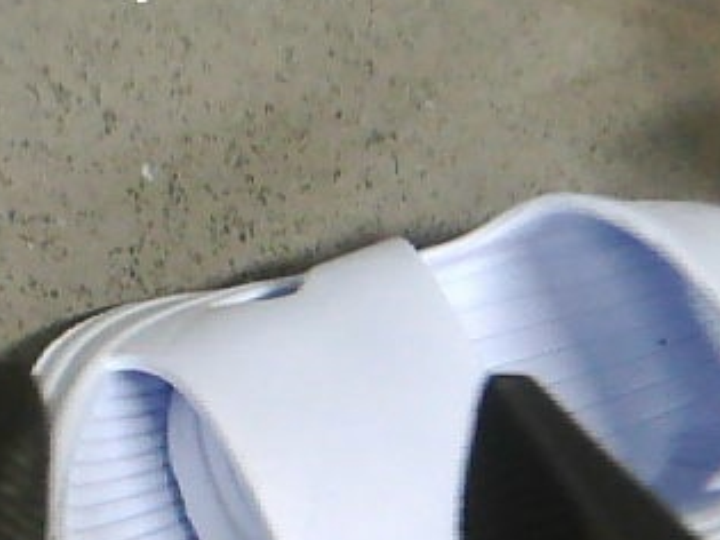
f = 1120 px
depth check: the spot at column 712, row 156 vs the spot at column 680, row 419, which is farther

the spot at column 712, row 156

depth check: the spot at column 467, row 426 vs the spot at column 682, row 232, which is farther

the spot at column 682, row 232

depth check: the spot at column 60, row 529 vs the spot at column 522, row 218, which is farther

the spot at column 522, row 218

Guess how far the spot at column 62, row 21 is from the lens. Use centimeters.

31.6 cm

